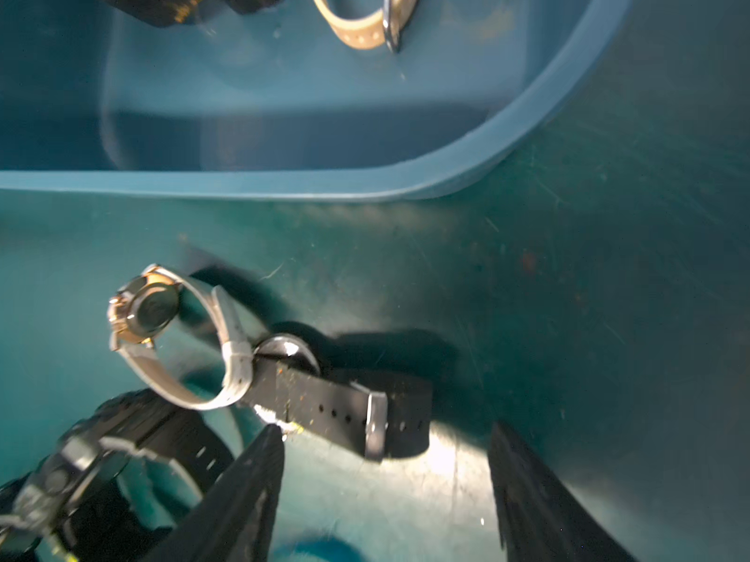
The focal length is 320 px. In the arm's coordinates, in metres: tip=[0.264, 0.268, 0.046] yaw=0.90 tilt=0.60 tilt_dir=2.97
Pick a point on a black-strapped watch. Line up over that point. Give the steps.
Black-strapped watch: pixel (338, 409)
Spot straight below the gripper: (386, 440)
Gap right in the picture ≈ -0.018 m
Gap up in the picture ≈ 0.008 m
Picture right, in the arm's axes = (cos(yaw), sin(yaw)) = (cos(0.90), sin(0.90)) = (0.622, 0.783)
Picture up, in the arm's axes = (-sin(yaw), cos(yaw)) = (-0.783, 0.622)
Move = gap right · picture right + gap up · picture up = -0.018 · (0.622, 0.783) + 0.008 · (-0.783, 0.622) = (-0.017, -0.009) m
New position = tip + move = (0.264, 0.268) + (-0.017, -0.009) = (0.247, 0.259) m
Distance to move = √((-0.017)² + (-0.009)²) = 0.019 m
Lined up before moving (within 0.02 m)? 0.019 < 0.02, so yes
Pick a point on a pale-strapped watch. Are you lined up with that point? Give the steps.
Pale-strapped watch: pixel (182, 341)
Spot straight below the gripper: (386, 440)
Gap right in the picture ≈ -0.119 m
Gap up in the picture ≈ 0.021 m
Picture right, in the arm's axes = (cos(yaw), sin(yaw)) = (cos(0.90), sin(0.90)) = (0.622, 0.783)
Picture up, in the arm's axes = (-sin(yaw), cos(yaw)) = (-0.783, 0.622)
Move = gap right · picture right + gap up · picture up = -0.119 · (0.622, 0.783) + 0.021 · (-0.783, 0.622) = (-0.090, -0.080) m
New position = tip + move = (0.264, 0.268) + (-0.090, -0.080) = (0.174, 0.188) m
Distance to move = √((-0.090)² + (-0.080)²) = 0.120 m
Lined up (within 0.02 m)? 0.120 ≥ 0.02, so no
